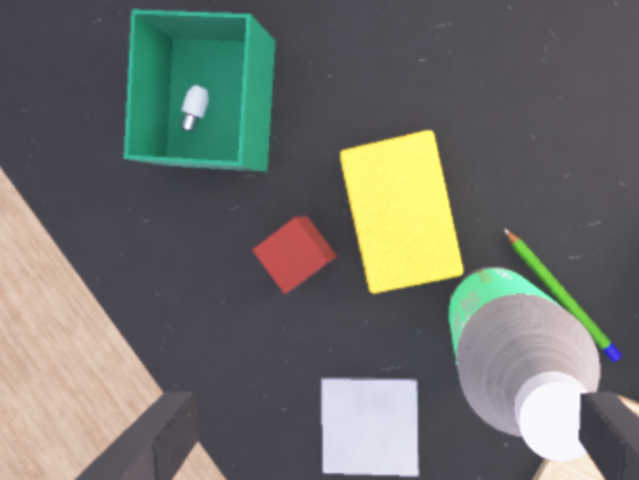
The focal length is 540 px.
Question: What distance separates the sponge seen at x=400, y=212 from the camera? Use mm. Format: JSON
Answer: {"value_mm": 399}

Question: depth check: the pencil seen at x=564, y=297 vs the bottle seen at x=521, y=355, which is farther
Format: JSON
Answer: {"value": "pencil"}

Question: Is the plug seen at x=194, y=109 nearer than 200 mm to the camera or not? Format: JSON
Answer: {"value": false}

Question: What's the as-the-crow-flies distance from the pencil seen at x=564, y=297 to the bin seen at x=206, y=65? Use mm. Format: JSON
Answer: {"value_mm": 336}

